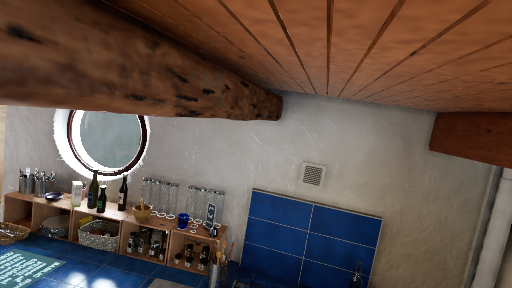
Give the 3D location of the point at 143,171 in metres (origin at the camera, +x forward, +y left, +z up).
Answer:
(2.061, 0.930, -0.227)

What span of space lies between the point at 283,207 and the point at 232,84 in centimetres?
120.1

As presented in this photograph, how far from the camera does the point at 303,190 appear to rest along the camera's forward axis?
6.046 feet

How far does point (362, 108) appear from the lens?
1.713 meters

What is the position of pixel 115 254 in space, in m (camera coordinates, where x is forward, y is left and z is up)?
(1.852, 1.043, -0.821)

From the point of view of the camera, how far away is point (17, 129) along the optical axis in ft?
7.185

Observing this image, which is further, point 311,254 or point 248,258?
point 248,258

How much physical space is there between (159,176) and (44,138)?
1091 millimetres

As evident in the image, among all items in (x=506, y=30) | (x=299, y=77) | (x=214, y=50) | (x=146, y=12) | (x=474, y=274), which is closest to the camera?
(x=506, y=30)

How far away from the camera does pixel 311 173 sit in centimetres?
179.7

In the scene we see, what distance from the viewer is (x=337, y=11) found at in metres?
0.306

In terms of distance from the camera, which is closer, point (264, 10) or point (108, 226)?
point (264, 10)

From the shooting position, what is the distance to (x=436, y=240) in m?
1.660

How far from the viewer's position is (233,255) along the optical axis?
201.0 cm

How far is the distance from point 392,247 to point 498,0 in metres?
1.866

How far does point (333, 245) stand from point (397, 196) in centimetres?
55.5

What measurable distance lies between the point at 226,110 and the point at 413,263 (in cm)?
171.0

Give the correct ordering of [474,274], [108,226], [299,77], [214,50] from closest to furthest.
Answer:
[214,50], [299,77], [474,274], [108,226]

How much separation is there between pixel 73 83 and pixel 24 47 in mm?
68

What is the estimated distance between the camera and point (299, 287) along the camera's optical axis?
181.3 cm

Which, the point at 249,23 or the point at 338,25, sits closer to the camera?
the point at 338,25

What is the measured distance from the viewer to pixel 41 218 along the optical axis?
2.012 metres

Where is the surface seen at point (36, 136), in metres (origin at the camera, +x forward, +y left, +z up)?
(2.167, 1.907, 0.065)
